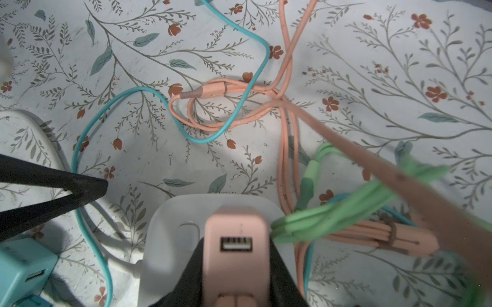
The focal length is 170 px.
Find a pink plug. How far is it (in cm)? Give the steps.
Location: (237, 249)
Edges: (203, 256), (269, 256)
Apparent size = 269 - 203 = 66 px
Real size ≈ 2.5 cm
Distance from the camera = focal length * real size / apparent size = 170 * 2.5 / 66 = 6.4 cm
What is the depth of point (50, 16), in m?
0.221
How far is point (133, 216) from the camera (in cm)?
15.0
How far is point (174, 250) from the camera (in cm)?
11.1
